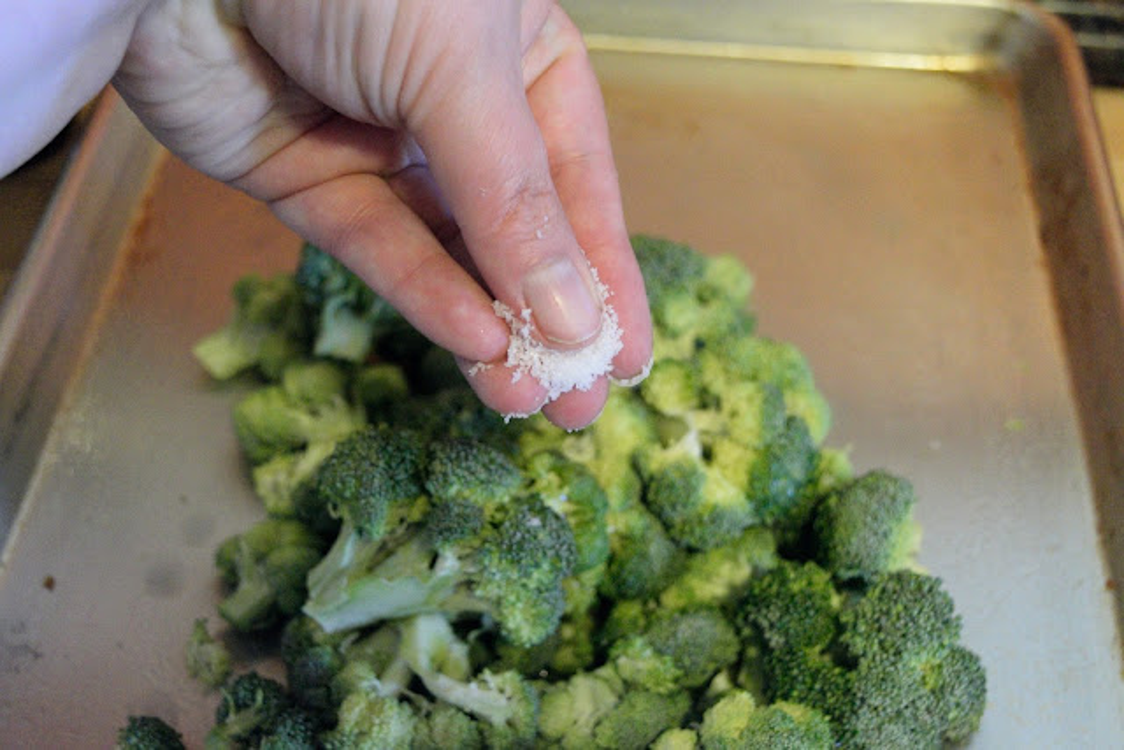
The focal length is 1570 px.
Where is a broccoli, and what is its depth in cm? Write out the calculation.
Position in the image: (438, 538)
Endpoints: (318, 492), (568, 573)
Apparent span = √((568 - 318)² + (573 - 492)²) = 263 px
Physical span ≈ 6.0 cm
Distance = focal length · physical span / apparent span = 1570 · 6.0 / 263 = 35.8 cm
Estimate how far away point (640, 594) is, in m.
0.387
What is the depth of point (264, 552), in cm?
39.3
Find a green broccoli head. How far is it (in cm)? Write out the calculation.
Position in the image: (527, 571)
Endpoints: (518, 643), (534, 497)
Apparent span = √((534 - 518)² + (643 - 497)²) = 147 px
Physical span ≈ 3.3 cm
Distance = focal length · physical span / apparent span = 1570 · 3.3 / 147 = 35.2 cm
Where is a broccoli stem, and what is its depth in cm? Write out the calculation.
Position in the image: (378, 584)
Endpoints: (309, 594), (461, 569)
Apparent span = √((461 - 309)² + (594 - 569)²) = 154 px
Physical span ≈ 3.5 cm
Distance = focal length · physical span / apparent span = 1570 · 3.5 / 154 = 35.7 cm
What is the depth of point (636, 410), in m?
0.396
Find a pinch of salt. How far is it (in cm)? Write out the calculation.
Position in the image: (561, 360)
Endpoints: (508, 357), (622, 345)
Apparent span = √((622 - 508)² + (357 - 345)²) = 115 px
Physical span ≈ 2.4 cm
Distance = focal length · physical span / apparent span = 1570 · 2.4 / 115 = 32.8 cm
